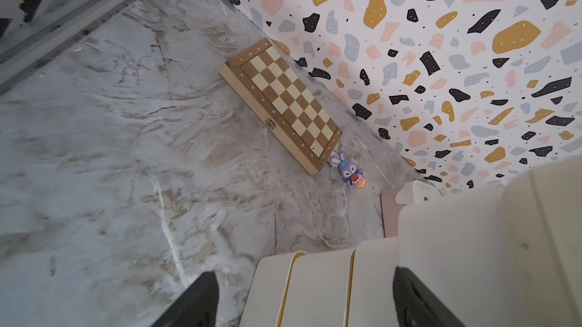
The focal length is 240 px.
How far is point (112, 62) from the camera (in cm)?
31.1
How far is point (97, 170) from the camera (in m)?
0.27
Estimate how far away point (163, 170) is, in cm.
30.5
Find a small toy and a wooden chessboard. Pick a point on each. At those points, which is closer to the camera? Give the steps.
Small toy: at (352, 175), depth ≈ 49.0 cm
Wooden chessboard: at (257, 72), depth ≈ 41.5 cm
Compare the depths: 41.5 < 49.0
Closer: wooden chessboard
